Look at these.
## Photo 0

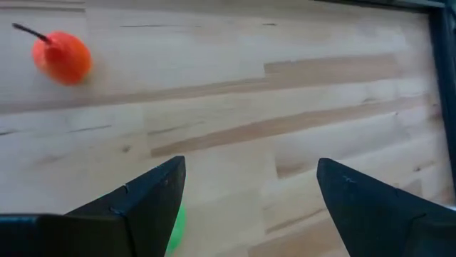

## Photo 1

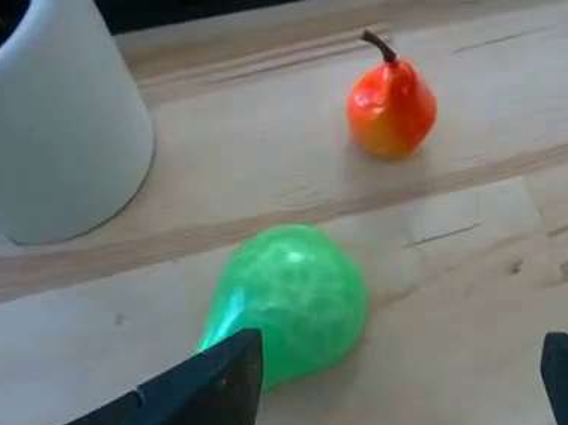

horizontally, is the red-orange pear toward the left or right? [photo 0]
left
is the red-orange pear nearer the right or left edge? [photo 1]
right
